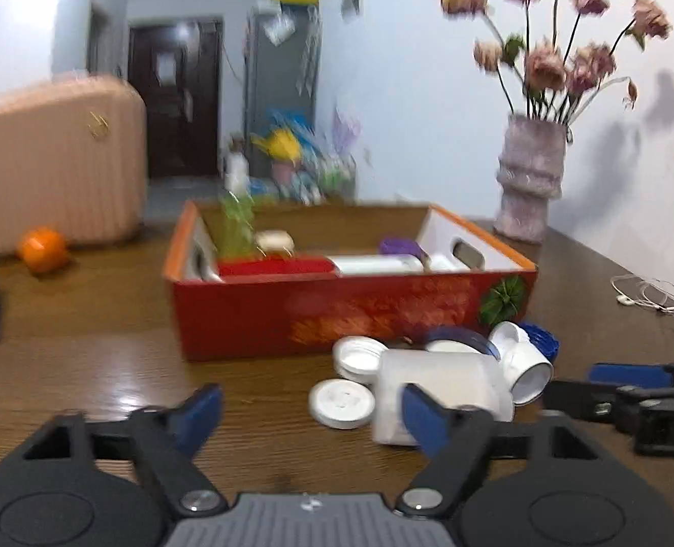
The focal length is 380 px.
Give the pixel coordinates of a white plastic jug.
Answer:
(437, 389)

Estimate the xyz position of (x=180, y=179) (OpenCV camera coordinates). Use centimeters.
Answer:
(-195.1, -121.3, 440.1)

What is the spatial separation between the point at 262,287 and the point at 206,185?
173.28 inches

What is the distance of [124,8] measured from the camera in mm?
3171

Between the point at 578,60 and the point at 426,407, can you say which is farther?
the point at 578,60

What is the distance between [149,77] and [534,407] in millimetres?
4909

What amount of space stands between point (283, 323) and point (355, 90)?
210.0cm

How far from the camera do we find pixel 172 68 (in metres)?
3.799

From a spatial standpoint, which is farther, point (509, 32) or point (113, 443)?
point (509, 32)

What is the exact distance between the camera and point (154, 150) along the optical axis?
4.125 m

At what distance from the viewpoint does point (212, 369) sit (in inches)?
10.73

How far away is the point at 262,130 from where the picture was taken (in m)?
2.819

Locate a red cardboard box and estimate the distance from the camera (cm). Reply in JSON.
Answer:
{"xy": [351, 308], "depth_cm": 29.2}

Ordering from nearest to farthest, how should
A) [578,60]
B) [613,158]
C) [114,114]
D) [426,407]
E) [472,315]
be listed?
[426,407]
[472,315]
[114,114]
[578,60]
[613,158]

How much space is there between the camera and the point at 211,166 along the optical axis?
447.3 cm

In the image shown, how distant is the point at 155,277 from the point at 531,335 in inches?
16.01

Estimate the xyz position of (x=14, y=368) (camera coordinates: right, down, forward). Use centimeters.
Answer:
(-27.3, 7.7, 22.9)

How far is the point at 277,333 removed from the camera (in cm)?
28.4

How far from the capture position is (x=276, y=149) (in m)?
2.620
